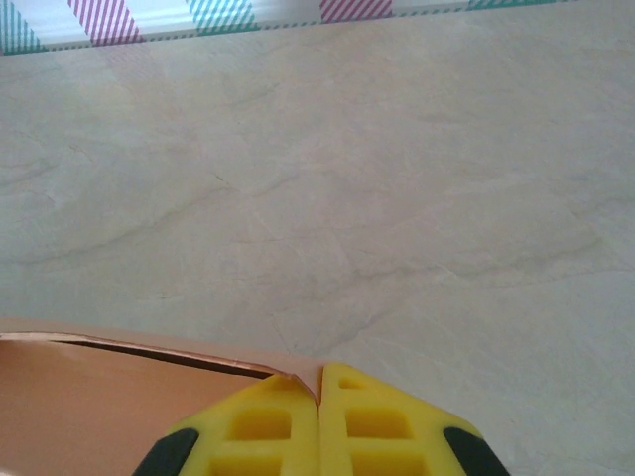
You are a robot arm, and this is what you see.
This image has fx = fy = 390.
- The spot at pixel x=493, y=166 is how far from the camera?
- Approximately 29.2 cm
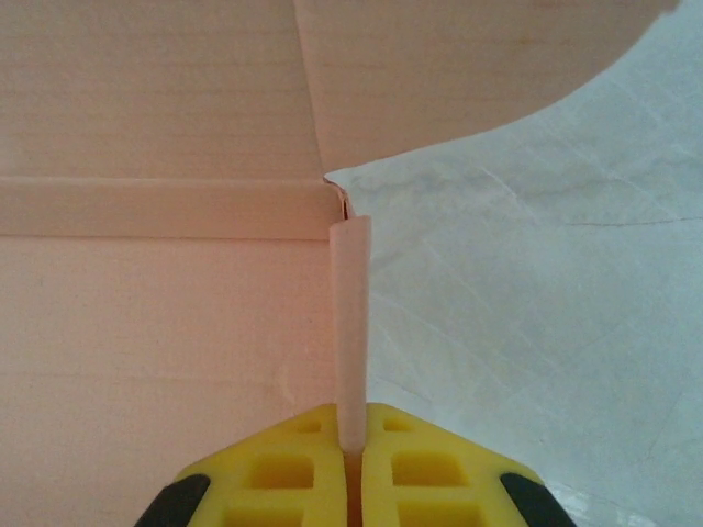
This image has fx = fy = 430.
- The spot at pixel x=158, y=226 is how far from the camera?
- Approximately 11.2 cm
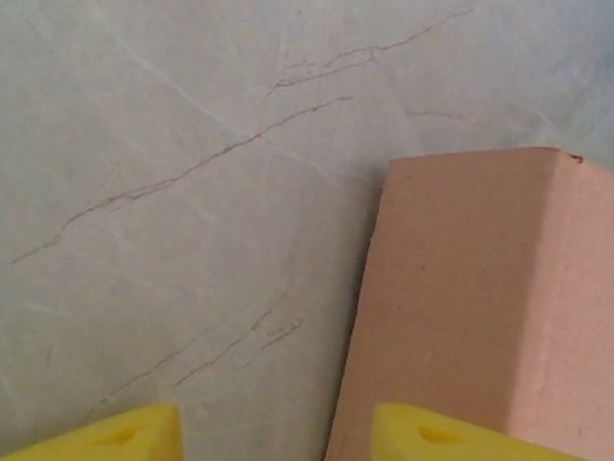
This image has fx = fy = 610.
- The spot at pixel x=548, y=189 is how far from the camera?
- Approximately 9.6 cm
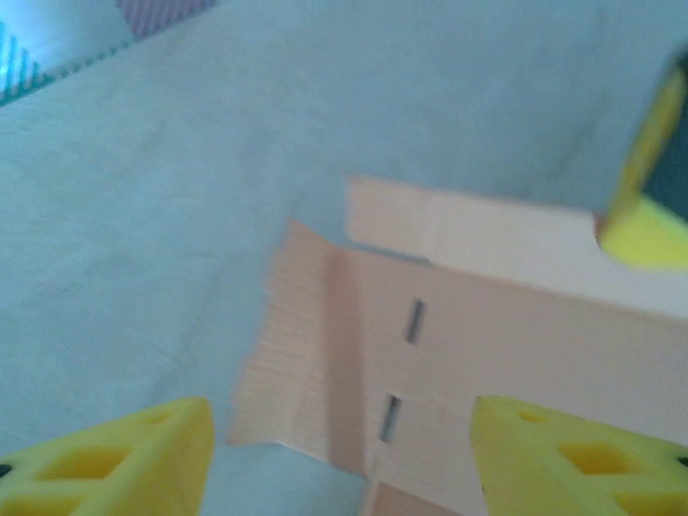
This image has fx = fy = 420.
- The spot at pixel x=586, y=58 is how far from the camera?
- Approximately 31.7 cm
